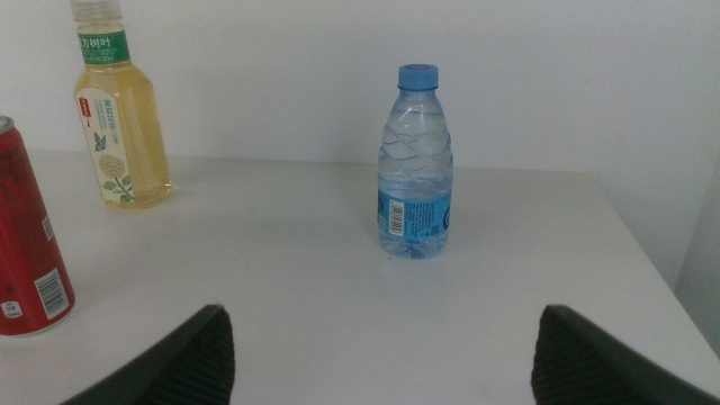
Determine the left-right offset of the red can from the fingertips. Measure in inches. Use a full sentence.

Relative to the jaws, the side-to-side position of the red can is 9 inches to the left.

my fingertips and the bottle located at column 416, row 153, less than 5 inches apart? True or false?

false

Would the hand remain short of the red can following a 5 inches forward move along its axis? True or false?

true

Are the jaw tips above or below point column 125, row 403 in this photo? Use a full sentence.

In the photo, the jaw tips are above point column 125, row 403.

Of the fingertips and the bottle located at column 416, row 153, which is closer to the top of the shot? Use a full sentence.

The bottle located at column 416, row 153 is closer to the top edge than the fingertips.

